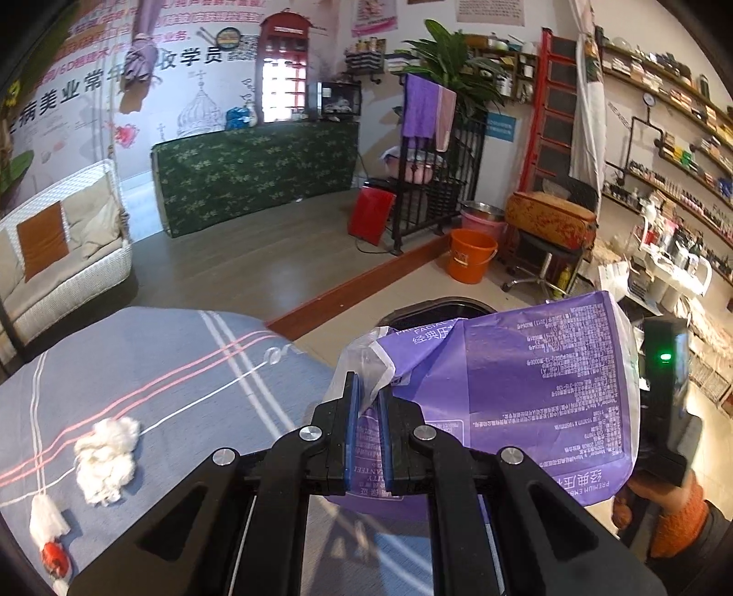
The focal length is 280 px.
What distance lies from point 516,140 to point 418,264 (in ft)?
4.018

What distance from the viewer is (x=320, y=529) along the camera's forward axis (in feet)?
0.441

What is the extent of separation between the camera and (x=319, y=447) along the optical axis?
7.3 cm

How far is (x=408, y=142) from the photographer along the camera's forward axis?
1163mm

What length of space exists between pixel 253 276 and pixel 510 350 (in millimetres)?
1352

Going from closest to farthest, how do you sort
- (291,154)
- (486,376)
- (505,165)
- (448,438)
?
(448,438), (486,376), (505,165), (291,154)

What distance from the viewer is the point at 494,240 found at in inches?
61.58

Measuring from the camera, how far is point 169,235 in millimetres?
1710

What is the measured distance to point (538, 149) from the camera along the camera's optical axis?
1.365m

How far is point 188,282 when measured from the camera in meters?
1.232

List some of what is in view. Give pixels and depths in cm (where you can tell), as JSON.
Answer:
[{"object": "dark bin", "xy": [435, 308], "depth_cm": 41.3}, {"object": "white crumpled tissue", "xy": [108, 459]}, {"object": "grey striped bedsheet", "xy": [161, 367], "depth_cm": 23.1}, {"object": "purple plastic packet", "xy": [527, 394], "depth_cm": 10.3}]

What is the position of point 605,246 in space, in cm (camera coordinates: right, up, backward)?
(160.5, 42.6, -135.9)

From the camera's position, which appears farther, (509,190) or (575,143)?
(509,190)

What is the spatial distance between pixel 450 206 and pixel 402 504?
2021mm

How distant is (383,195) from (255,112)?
1.583 m

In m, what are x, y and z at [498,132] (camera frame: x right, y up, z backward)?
(0.966, 1.312, -1.626)

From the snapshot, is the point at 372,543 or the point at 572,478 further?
the point at 372,543

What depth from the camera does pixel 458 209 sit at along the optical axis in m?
1.913
